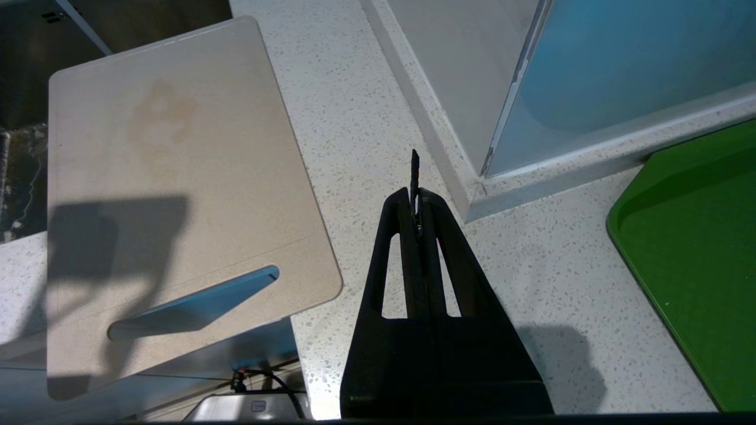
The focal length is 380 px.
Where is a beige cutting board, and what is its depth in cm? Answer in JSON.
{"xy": [182, 210], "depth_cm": 36.1}
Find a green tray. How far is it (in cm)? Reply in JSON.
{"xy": [681, 222], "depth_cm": 33.6}
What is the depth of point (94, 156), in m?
0.390
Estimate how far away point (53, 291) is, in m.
0.332
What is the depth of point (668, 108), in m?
0.317
